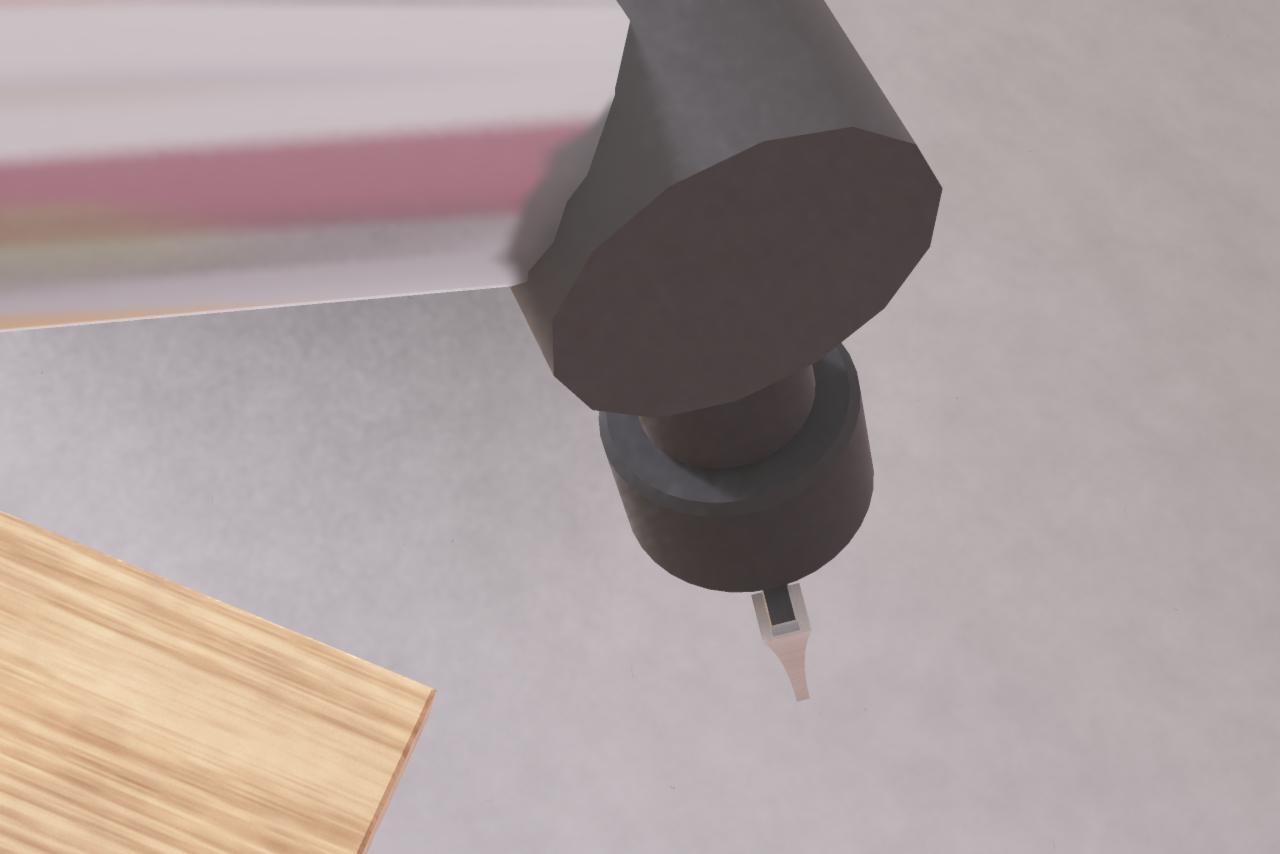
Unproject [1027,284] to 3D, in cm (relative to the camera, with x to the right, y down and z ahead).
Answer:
(39.4, -14.5, 225.8)

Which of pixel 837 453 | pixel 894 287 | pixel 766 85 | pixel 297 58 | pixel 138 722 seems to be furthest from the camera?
pixel 138 722

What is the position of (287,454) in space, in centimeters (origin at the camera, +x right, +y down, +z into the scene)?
(-30.4, 2.4, 191.3)

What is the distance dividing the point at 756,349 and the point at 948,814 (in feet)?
4.47

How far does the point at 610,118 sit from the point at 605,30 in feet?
0.07

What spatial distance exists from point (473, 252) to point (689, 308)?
5.9 centimetres

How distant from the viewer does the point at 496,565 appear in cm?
189.4

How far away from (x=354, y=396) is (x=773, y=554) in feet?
4.44

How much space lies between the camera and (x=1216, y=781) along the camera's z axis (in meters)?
1.93

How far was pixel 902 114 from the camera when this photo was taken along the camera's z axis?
2.37m

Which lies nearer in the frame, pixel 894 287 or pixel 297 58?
pixel 297 58

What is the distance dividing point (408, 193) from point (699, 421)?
16.7 cm

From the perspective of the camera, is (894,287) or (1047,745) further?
(1047,745)

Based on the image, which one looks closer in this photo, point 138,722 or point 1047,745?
point 138,722

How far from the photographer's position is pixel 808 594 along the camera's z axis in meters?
1.95

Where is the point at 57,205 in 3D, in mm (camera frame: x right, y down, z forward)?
(-110, -42, 418)

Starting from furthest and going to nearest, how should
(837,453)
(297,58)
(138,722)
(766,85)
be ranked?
(138,722), (837,453), (766,85), (297,58)

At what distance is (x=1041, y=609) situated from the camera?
2.00 m

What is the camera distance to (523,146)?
1.574ft

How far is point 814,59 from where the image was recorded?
0.50 meters

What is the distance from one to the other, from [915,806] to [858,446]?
49.24 inches

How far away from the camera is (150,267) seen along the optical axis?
1.440ft

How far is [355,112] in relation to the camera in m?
0.45
